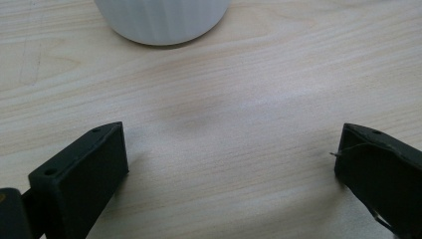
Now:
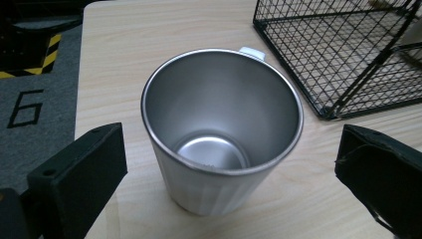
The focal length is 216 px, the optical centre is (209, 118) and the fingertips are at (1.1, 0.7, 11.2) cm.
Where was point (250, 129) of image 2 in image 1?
out of view
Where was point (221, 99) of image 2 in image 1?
out of view
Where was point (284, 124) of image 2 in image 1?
out of view
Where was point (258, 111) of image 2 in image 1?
out of view
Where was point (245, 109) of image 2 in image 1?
out of view
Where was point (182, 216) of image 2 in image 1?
[126, 51]
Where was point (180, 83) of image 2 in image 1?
out of view
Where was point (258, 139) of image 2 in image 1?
out of view
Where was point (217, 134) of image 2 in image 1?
out of view
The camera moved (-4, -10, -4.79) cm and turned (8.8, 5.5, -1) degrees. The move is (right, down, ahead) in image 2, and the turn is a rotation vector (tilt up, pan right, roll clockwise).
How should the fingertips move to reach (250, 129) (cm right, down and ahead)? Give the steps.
Same point in image 1: out of view, so can't triangulate
Estimated depth: about 17.3 cm
Right of the camera = (x - centre x) * depth / focal length = (250 - 209) * 17.3 / 216 = 3.3 cm
Down from the camera = (y - centre y) * depth / focal length = (129 - 118) * 17.3 / 216 = 0.9 cm
Offset = (right, down, depth) - fingertips = (3.3, 0.9, 17.3) - (1.1, 0.7, 11.2) = (2.2, 0.2, 6.1) cm
Between the fingers? no
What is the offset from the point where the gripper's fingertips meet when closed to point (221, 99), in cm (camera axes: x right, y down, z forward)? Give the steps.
Same point in image 1: out of view, so can't triangulate
Estimated depth: about 17.2 cm
Right of the camera = (x - centre x) * depth / focal length = (221 - 209) * 17.2 / 216 = 1.0 cm
Down from the camera = (y - centre y) * depth / focal length = (99 - 118) * 17.2 / 216 = -1.5 cm
Offset = (right, down, depth) - fingertips = (1.0, -1.5, 17.2) - (1.1, 0.7, 11.2) = (-0.1, -2.2, 6.0) cm
Between the fingers? no
